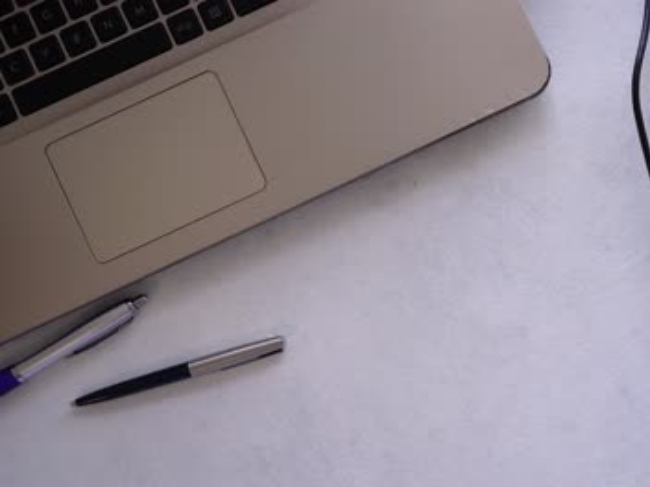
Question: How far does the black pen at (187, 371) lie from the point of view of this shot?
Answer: 75.9 centimeters

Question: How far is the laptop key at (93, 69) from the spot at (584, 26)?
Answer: 29.0 centimeters

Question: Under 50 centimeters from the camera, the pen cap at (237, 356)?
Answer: no

